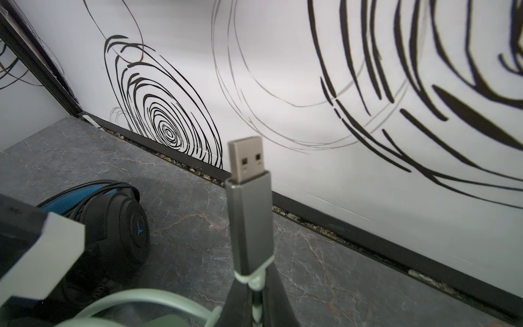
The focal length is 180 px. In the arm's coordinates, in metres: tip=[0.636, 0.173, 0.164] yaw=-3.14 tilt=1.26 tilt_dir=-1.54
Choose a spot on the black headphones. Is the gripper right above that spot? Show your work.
Black headphones: at (121, 223)
Going straight down, the gripper lands at: (264, 315)
Offset right in the picture: about -0.148 m
Offset up in the picture: about 0.066 m
Picture right, in the arm's axes = (cos(yaw), sin(yaw)) = (cos(-3.14), sin(-3.14)) = (-1.000, -0.002)
Picture up, in the arm's axes = (-sin(yaw), cos(yaw)) = (0.002, -1.000)
Move = offset right * picture right + offset up * picture up = -0.148 * (-1.000, -0.002) + 0.066 * (0.002, -1.000) = (0.148, -0.066) m
New position = tip + move = (0.636, 0.173) + (0.148, -0.066) = (0.784, 0.107) m
Length of the move = sqrt(0.148^2 + (-0.066)^2) = 0.162 m
Lined up (within 0.02 m)? 0.162 >= 0.02, so no
